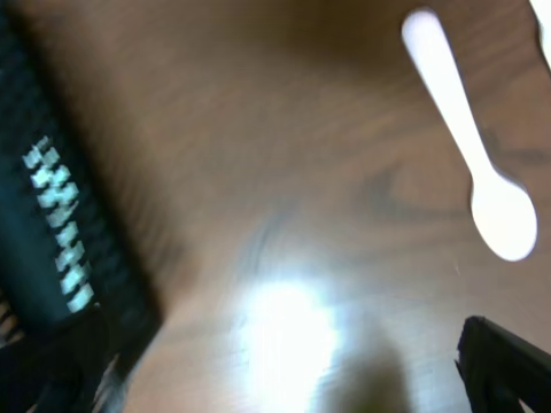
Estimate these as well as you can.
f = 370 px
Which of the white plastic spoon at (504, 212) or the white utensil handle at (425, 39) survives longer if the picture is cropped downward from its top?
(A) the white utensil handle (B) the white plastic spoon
B
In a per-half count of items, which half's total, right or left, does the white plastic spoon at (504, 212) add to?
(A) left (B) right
B
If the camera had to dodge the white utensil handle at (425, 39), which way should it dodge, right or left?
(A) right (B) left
B
